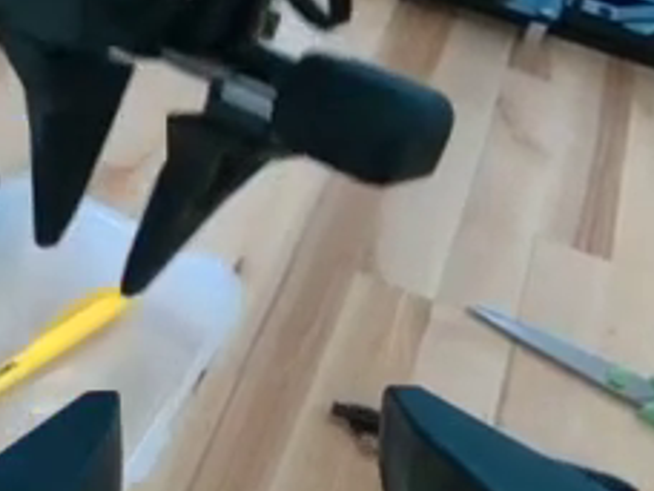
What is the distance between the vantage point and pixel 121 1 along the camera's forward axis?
0.246m

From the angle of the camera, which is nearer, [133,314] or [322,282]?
[133,314]

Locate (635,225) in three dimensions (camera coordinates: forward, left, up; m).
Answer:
(0.599, -0.182, 0.012)

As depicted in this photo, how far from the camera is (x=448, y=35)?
70.0 centimetres

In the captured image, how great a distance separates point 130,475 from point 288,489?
71mm

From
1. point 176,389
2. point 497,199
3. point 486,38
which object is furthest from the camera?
point 486,38

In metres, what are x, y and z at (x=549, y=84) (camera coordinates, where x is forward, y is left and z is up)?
(0.684, -0.150, 0.111)

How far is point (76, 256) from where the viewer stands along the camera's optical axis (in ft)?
1.531

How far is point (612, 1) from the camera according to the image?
2.468ft

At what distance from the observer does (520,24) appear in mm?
723

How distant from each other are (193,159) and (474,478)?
0.730 ft

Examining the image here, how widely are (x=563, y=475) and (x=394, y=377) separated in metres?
0.391

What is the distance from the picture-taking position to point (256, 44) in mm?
294

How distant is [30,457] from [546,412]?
16.83 inches

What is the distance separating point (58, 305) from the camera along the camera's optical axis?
44.7 centimetres

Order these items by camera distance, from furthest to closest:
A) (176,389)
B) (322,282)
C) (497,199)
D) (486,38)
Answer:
(486,38)
(497,199)
(322,282)
(176,389)

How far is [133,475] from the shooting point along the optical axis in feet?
1.302

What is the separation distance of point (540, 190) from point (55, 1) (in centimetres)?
41.0

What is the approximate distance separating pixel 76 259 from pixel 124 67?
0.537 feet

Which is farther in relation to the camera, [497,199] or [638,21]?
[638,21]

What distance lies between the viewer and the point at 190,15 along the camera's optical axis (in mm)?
274

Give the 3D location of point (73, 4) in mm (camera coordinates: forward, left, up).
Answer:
(244, 69, 65)

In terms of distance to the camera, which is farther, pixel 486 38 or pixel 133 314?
pixel 486 38
